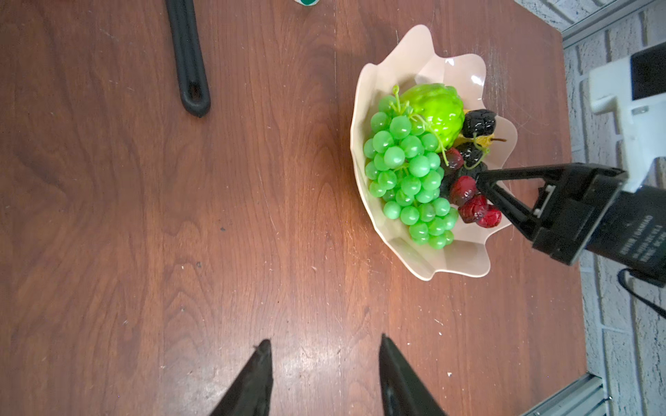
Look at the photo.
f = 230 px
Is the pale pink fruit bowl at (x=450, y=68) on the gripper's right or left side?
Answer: right
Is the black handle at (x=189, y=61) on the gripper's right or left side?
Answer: left
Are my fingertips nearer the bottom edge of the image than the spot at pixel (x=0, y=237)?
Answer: yes
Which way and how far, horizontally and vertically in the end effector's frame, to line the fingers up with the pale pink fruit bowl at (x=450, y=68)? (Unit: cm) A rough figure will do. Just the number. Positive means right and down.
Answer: 15, -11
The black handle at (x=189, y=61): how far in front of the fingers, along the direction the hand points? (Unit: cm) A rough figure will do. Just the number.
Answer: 17
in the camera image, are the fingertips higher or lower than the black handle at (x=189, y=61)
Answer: lower
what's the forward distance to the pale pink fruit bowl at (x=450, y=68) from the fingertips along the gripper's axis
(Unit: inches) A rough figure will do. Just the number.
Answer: 10
